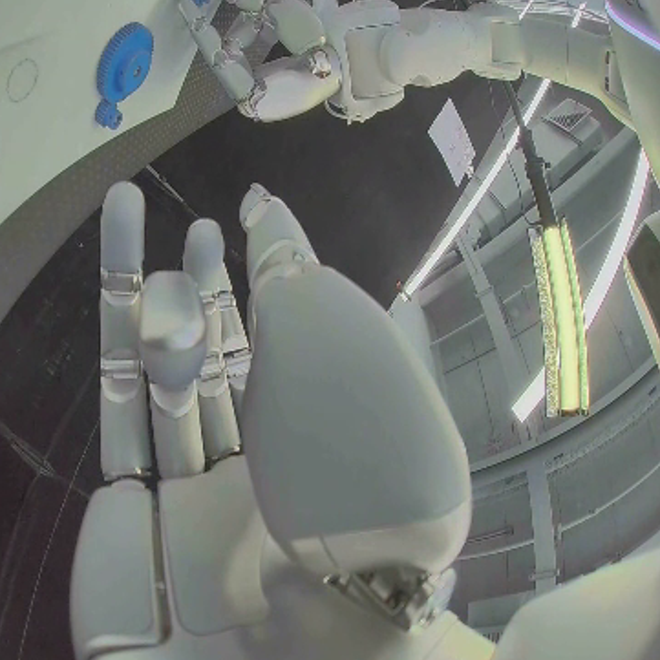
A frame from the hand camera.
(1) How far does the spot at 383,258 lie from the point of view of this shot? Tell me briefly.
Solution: About 1153 mm from the camera.
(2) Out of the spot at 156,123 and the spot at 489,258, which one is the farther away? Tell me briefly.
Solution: The spot at 489,258 sits farther back.
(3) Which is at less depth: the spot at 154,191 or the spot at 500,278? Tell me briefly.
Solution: Looks like the spot at 154,191.
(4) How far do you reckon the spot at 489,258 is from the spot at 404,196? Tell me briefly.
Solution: Just about 2402 mm.
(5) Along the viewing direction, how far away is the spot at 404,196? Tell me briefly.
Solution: I'd say 1043 mm.
